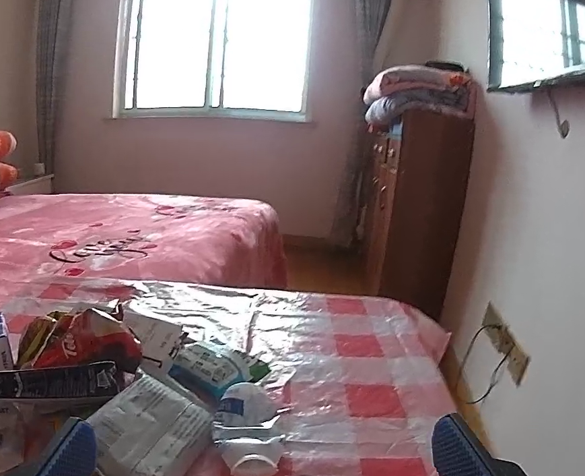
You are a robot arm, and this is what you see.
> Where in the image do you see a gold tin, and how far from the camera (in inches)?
I can't tell, because I don't see any gold tin.
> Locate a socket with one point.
(507, 348)
